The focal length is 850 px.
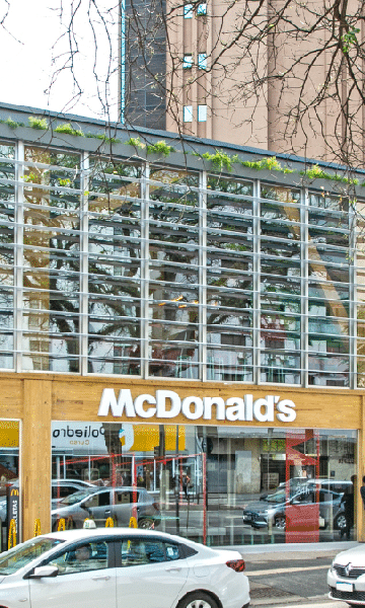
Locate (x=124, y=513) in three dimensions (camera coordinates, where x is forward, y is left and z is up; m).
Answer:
(17.33, 1.18, -4.26)

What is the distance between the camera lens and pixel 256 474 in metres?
18.8

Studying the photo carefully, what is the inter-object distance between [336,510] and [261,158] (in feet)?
27.6

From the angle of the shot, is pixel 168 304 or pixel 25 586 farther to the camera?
pixel 168 304

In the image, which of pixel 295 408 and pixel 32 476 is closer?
pixel 32 476

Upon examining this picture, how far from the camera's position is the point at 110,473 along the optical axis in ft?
56.5

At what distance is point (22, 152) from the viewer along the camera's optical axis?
16.9 meters

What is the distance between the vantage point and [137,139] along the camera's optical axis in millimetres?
17703

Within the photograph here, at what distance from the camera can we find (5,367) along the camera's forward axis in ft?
53.7

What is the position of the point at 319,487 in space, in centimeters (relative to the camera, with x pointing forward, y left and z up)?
(1975, -318, -426)

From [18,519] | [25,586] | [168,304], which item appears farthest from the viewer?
[168,304]

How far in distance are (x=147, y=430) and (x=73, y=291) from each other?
3.28 metres

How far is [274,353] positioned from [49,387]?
5569 mm

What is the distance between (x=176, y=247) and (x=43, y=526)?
6.47m

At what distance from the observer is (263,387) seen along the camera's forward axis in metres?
19.1

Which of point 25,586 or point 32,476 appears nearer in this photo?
point 25,586

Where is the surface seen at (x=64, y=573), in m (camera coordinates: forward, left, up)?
(9.59, 1.33, -3.03)

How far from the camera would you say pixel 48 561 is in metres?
9.60

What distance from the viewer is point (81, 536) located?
32.6ft

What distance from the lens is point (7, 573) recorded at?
959 cm

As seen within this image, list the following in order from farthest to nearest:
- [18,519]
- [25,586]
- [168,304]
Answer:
[168,304] > [18,519] > [25,586]

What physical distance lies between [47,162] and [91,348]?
3.87 m

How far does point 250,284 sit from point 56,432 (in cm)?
566
